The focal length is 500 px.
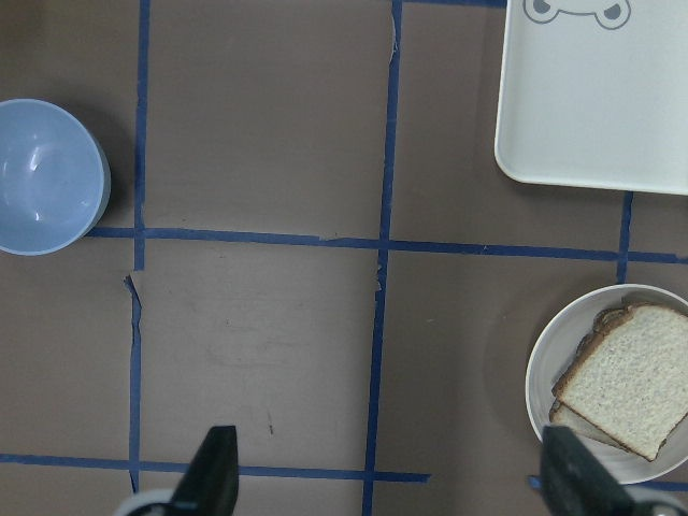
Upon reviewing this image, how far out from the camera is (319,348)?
0.50 metres

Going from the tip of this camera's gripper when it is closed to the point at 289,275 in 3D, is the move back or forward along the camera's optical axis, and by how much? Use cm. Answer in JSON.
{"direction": "forward", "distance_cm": 33.5}

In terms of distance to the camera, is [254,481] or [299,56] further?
[254,481]

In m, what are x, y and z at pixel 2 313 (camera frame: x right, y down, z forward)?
(-0.342, 0.053, 0.494)

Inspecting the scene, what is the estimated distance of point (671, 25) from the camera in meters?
0.48

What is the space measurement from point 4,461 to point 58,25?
0.44 m

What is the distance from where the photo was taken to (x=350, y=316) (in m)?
0.50

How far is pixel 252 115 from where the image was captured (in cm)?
48.3

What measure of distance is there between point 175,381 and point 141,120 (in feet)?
0.85

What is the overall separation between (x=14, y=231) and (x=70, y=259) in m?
0.05

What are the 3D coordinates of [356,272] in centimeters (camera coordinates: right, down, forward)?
(0.9, 1.2, 49.6)

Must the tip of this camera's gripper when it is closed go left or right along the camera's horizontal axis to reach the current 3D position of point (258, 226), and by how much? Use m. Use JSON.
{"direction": "left", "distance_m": 0.099}

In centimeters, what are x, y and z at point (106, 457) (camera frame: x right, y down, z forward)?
(-24.4, 20.1, 50.7)

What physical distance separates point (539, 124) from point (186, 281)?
37.8cm

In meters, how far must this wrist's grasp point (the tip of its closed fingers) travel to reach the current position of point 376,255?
0.34

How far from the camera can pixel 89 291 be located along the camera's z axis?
494mm

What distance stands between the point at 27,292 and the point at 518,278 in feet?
1.60

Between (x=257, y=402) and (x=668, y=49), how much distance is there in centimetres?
53.2

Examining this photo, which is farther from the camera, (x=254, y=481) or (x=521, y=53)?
(x=254, y=481)

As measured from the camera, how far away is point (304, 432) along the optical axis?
0.51 metres

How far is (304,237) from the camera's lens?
1.615ft

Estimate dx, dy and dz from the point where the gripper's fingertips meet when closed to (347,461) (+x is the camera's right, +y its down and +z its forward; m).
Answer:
(-0.012, 0.149, 0.351)

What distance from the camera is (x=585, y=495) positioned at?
0.389 ft

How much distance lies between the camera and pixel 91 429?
0.50m
